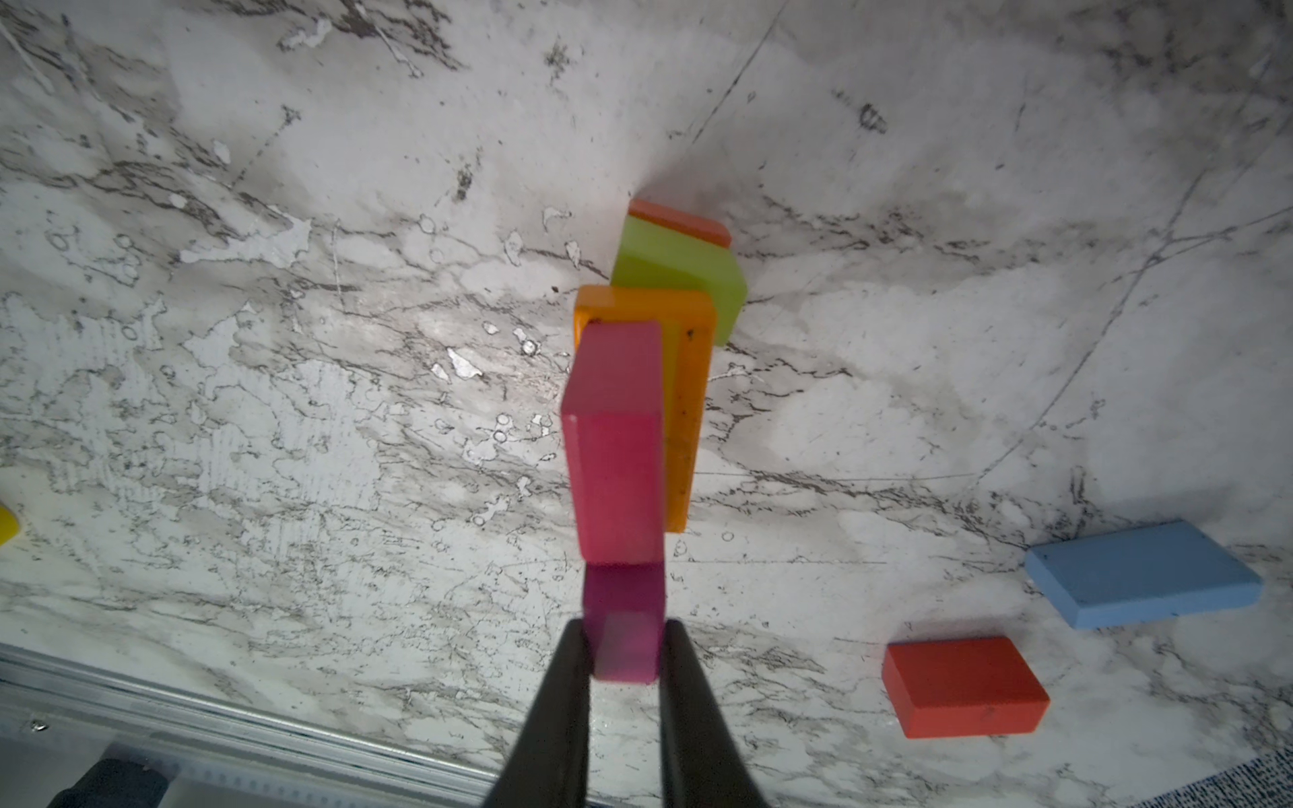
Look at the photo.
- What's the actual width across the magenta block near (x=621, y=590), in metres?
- approx. 0.014m
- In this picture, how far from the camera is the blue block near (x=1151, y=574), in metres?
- approx. 0.177m
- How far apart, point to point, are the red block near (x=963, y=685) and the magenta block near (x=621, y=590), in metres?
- approx. 0.236m
